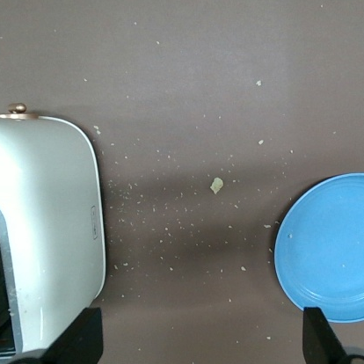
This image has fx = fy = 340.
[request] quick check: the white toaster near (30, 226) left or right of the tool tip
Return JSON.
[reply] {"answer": "left"}
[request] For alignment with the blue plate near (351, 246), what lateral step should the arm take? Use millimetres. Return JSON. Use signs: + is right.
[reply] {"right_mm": 176}
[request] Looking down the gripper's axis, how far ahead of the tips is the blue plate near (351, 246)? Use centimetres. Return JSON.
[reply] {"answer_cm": 27.8}
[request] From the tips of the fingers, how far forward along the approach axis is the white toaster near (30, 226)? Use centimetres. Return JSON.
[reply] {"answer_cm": 9.5}
